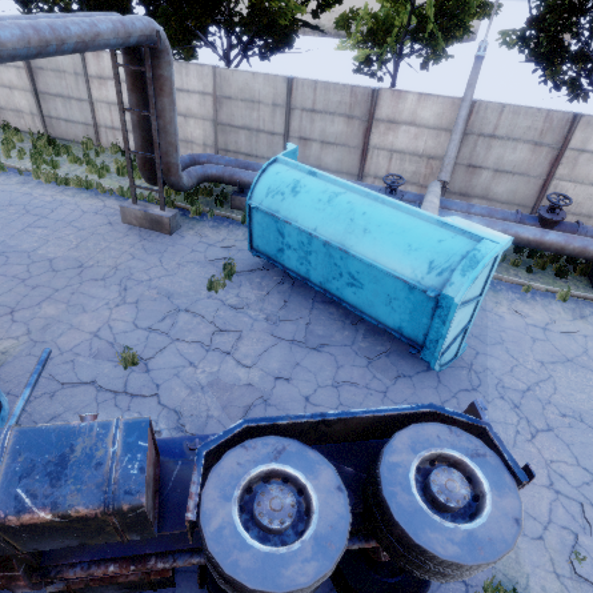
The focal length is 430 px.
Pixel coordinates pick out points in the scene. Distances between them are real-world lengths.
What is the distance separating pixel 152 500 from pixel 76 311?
23.0 feet

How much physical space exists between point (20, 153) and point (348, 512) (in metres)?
19.0

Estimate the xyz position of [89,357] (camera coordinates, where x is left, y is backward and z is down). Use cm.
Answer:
(419, -830, 125)

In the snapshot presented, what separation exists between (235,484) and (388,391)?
543 cm

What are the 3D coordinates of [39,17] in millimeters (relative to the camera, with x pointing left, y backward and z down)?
(5063, -8405, -5436)

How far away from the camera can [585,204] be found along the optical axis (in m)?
14.2

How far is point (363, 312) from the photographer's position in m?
9.32

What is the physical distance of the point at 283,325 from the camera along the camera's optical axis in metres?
9.72

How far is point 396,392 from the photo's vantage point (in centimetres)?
841

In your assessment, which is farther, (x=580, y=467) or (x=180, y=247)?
(x=180, y=247)

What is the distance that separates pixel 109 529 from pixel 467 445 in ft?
10.8

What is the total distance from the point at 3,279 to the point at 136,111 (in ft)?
18.1

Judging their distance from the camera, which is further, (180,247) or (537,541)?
(180,247)

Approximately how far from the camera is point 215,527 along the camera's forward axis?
325 cm

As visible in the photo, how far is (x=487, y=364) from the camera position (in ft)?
30.8

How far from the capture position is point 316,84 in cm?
1466

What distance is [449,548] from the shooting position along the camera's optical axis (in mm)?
3406

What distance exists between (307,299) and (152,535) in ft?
24.8

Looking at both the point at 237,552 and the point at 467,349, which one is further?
the point at 467,349

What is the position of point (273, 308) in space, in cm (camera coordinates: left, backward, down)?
(57, -1021, 31)

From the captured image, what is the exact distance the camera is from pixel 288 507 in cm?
345

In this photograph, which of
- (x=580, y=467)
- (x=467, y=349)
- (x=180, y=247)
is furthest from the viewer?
(x=180, y=247)

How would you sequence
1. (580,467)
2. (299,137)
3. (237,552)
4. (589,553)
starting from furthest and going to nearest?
(299,137), (580,467), (589,553), (237,552)
